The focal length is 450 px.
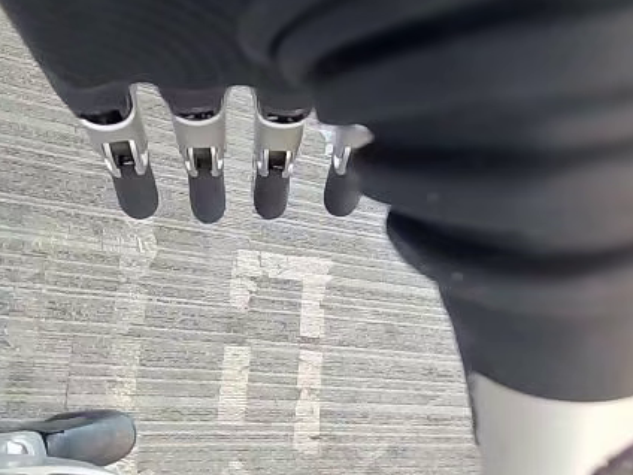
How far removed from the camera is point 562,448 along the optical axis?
0.073 m

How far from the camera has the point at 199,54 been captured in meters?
0.079

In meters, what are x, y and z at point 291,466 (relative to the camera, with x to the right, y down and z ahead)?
(-0.034, 0.314, 0.611)

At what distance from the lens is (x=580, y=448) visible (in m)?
0.072

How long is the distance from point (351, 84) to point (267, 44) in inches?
0.61

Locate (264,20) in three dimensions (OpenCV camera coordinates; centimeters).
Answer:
(-0.8, -3.1, 6.6)

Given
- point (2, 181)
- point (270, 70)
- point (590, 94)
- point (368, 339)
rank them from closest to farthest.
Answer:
point (590, 94) → point (270, 70) → point (2, 181) → point (368, 339)

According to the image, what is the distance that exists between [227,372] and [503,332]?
0.575 metres

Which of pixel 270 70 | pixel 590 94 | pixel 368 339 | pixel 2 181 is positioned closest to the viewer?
pixel 590 94

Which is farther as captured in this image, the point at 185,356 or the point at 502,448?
the point at 185,356

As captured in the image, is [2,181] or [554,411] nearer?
[554,411]

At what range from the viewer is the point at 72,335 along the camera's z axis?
52.2 centimetres

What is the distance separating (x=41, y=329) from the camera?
1.669ft

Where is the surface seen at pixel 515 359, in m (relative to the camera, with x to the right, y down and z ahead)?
(0.028, 0.017, 0.067)

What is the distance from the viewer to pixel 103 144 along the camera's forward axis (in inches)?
5.07

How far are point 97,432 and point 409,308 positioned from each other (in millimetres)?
488

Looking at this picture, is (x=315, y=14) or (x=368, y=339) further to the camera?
(x=368, y=339)

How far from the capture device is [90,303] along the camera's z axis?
1.763ft

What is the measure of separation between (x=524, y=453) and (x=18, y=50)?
706mm

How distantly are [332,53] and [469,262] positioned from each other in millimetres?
35

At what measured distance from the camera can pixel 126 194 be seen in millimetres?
156

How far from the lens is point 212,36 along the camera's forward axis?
0.243ft

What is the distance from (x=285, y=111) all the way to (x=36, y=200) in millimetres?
528
